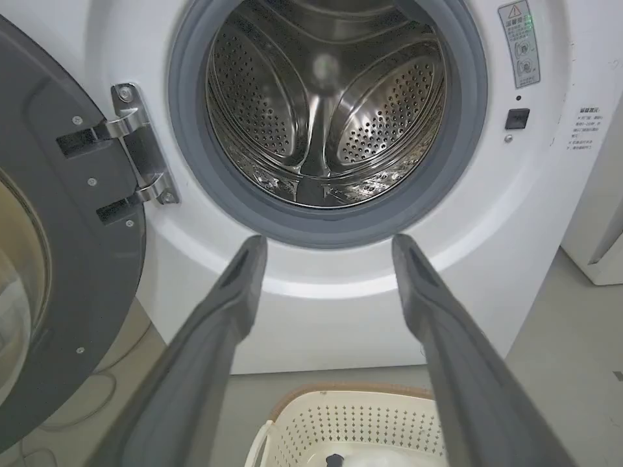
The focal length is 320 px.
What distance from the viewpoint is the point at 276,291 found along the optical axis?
1.577 feet

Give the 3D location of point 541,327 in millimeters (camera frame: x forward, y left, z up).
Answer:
(653, -500, -208)

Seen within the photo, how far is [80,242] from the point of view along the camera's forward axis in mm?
329

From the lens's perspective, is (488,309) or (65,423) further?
(65,423)

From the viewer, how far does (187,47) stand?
0.308 m

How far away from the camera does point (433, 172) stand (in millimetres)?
392

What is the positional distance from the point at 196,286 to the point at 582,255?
2.888ft

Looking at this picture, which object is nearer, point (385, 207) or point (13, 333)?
point (13, 333)

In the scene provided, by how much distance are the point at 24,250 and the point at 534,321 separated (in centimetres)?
85.7

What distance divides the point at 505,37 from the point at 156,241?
46.4 cm

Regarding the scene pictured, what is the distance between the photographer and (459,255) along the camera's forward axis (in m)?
0.427

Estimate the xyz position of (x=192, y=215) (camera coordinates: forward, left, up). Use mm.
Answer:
(428, 156, 23)

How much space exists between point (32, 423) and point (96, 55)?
39.9cm

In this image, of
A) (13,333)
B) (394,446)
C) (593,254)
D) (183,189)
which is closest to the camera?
(13,333)

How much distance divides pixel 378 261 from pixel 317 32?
18.77 inches

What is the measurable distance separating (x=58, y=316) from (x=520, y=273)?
57.4cm

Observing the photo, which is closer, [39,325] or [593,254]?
[39,325]

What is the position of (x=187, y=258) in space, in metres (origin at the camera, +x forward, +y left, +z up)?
(0.446, 0.169, -0.034)

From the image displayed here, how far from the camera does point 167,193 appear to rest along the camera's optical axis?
0.403 metres

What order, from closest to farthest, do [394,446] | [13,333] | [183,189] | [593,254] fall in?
[13,333]
[183,189]
[394,446]
[593,254]

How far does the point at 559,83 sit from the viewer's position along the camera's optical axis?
0.295 metres

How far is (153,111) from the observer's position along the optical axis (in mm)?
350

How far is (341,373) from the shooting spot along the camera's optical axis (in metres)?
0.619
